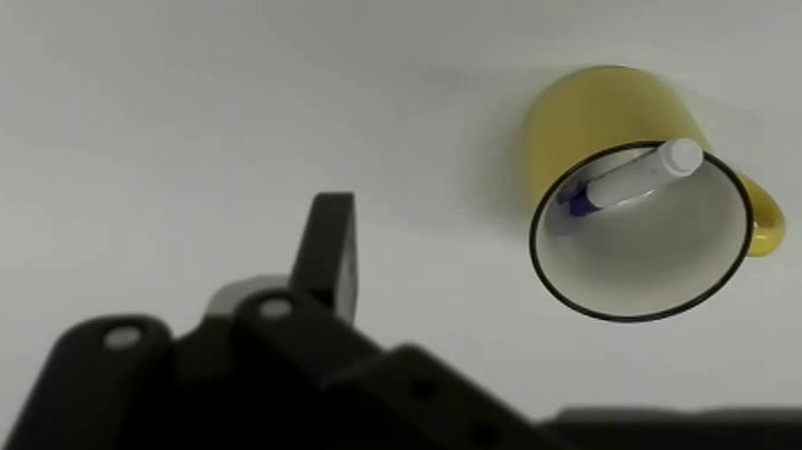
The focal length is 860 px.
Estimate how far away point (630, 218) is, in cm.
43.9
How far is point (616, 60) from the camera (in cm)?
42.1
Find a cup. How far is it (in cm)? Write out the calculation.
Location: (632, 263)
Edges: (532, 105), (709, 296)
Apparent span = √((709 − 532)² + (296 − 105)²) = 260 px
Physical span ≈ 12.1 cm
Distance from the camera = focal length × physical span ÷ apparent span = 860 × 12.1 ÷ 260 = 40.0 cm
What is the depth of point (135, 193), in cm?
45.7
